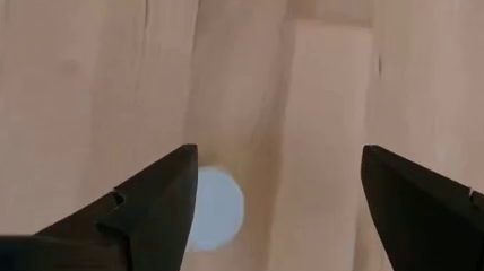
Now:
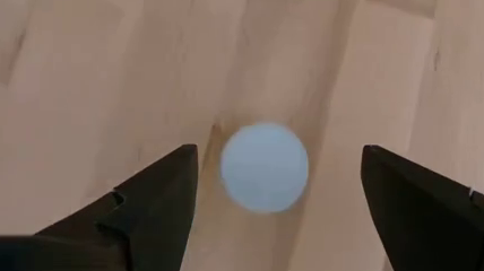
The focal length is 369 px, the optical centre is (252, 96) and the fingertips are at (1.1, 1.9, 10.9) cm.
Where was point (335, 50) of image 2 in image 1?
[282, 71]
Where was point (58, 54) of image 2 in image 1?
[28, 113]
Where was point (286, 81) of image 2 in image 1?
[241, 106]
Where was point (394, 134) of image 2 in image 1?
[348, 139]
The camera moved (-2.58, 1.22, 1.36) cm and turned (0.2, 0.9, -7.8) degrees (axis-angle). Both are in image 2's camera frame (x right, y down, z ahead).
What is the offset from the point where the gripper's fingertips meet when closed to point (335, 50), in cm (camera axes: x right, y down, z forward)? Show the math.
Same point in image 1: (282, 71)
Lens distortion: small
With the camera's turn undone = (282, 71) rotated by (-0.2, -0.9, 7.8) degrees = (279, 76)
Shift in x = 279 - 335 = -56 px
Pixels from centre = 279 - 252 = 27 px
Depth = (focal length * move right - pixels from centre * move ahead) / shift = (369 * (-2.58) - 27 * 1.36) / (-56) = (-952.02 - 36.72) / (-56) = -988.74 / (-56) = 17.7 cm
Right of the camera = (x - centre x) * depth / focal length = (335 - 252) * 17.7 / 369 = 4.0 cm
Down from the camera = (y - centre y) * depth / focal length = (50 - 96) * 17.7 / 369 = -2.2 cm
From the fingertips = (right, down, depth) - fingertips = (4.0, -2.2, 17.7) - (1.1, 1.9, 10.9) = (2.9, -4.1, 6.8) cm
Is that point where the fingertips would close? no
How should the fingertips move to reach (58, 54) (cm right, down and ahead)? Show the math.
Same point in image 1: (28, 113)
Lens distortion: small
With the camera's turn undone = (28, 113) rotated by (-0.2, -0.9, 7.8) degrees = (20, 83)
Shift in x = 20 - 58 = -38 px
Pixels from centre = 20 - 252 = -232 px
Depth = (focal length * move right - pixels from centre * move ahead) / shift = (369 * (-2.58) - (-232) * 1.36) / (-38) = (-952.02 - (-315.52)) / (-38) = -636.5 / (-38) = 16.8 cm
Right of the camera = (x - centre x) * depth / focal length = (58 - 252) * 16.8 / 369 = -8.8 cm
Down from the camera = (y - centre y) * depth / focal length = (54 - 96) * 16.8 / 369 = -1.9 cm
From the fingertips = (right, down, depth) - fingertips = (-8.8, -1.9, 16.8) - (1.1, 1.9, 10.9) = (-9.9, -3.8, 5.9) cm
Is that point where the fingertips would close? no
